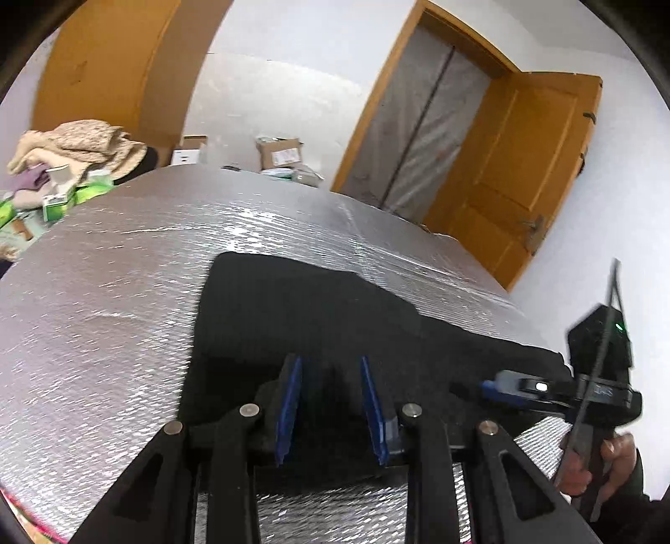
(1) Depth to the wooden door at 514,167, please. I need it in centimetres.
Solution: It's roughly 101.2 centimetres from the lens.
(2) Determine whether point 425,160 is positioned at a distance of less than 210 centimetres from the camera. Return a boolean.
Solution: True
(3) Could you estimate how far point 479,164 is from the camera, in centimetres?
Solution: Maybe 131.8 centimetres.
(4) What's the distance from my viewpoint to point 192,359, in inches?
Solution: The camera is 6.1 inches from point 192,359.
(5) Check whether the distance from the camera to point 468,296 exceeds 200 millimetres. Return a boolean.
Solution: True
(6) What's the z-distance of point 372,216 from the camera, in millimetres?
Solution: Looks like 611 millimetres.
